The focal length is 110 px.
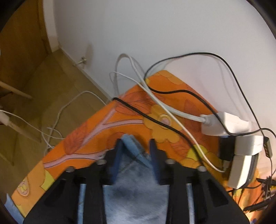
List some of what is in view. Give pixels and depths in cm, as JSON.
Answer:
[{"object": "white wall", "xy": [155, 34], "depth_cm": 15.9}, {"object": "pant leg", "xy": [133, 144], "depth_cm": 10.7}]

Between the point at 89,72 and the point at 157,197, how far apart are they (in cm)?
58.1

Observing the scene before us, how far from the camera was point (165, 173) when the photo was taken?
0.066 meters

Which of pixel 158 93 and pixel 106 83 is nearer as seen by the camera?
pixel 158 93

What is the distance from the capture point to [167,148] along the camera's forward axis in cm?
13.1

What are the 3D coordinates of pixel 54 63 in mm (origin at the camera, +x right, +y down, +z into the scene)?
(-698, -435, 626)

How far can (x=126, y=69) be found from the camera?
29.1 centimetres

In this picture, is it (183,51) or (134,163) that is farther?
(183,51)

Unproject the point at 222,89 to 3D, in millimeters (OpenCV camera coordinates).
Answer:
(151, -44, 137)

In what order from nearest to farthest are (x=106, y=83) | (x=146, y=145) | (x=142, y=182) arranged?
(x=142, y=182)
(x=146, y=145)
(x=106, y=83)

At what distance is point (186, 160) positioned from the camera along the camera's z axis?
126mm

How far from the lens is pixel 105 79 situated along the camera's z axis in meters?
0.416

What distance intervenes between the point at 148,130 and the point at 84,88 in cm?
54.7

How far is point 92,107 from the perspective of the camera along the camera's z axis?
0.512m

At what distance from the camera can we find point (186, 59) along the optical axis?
156 millimetres

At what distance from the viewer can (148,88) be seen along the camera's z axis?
0.544 feet

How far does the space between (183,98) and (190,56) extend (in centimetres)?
7.7

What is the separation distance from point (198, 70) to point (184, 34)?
0.224 ft
